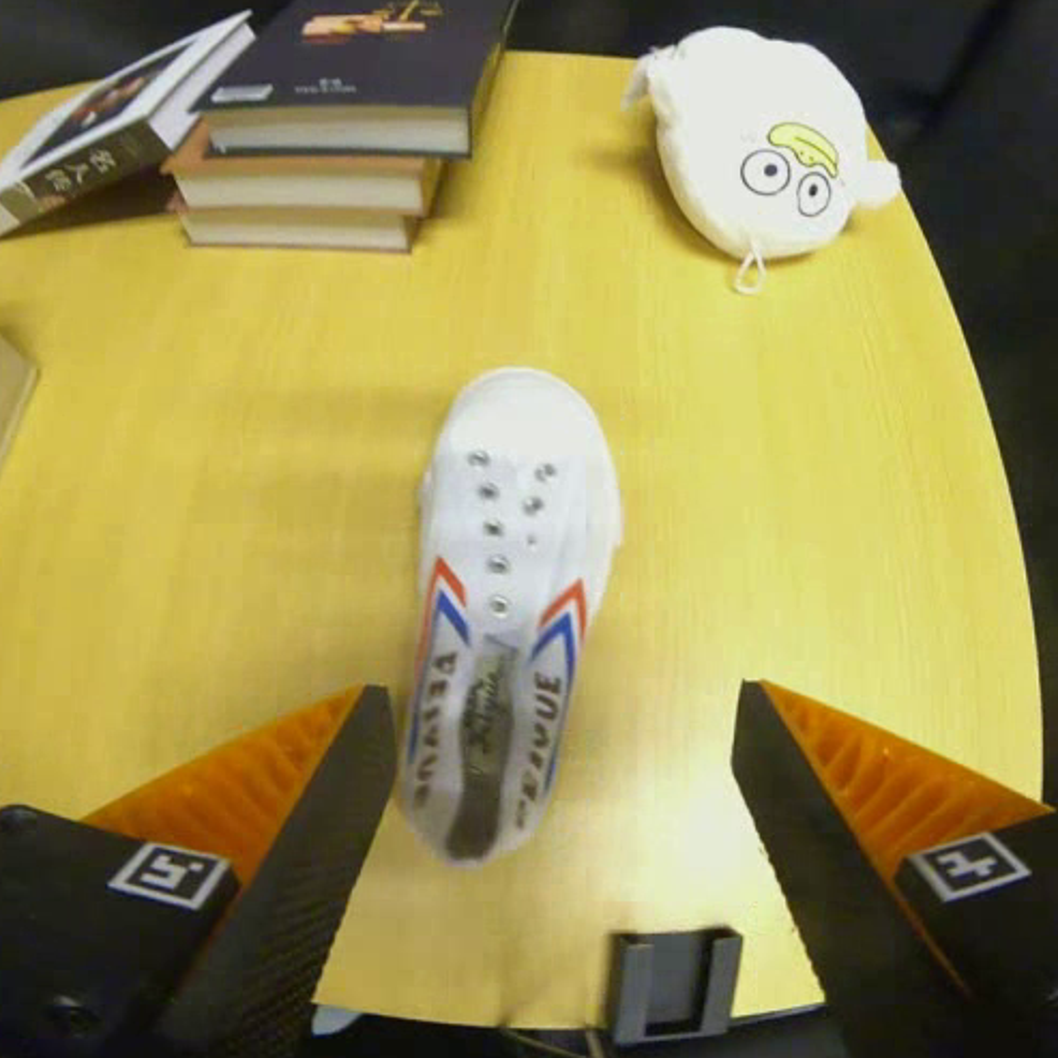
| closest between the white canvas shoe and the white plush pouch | The white canvas shoe. |
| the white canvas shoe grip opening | 66 millimetres. |
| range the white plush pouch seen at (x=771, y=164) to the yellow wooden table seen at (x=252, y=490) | 364 millimetres. |
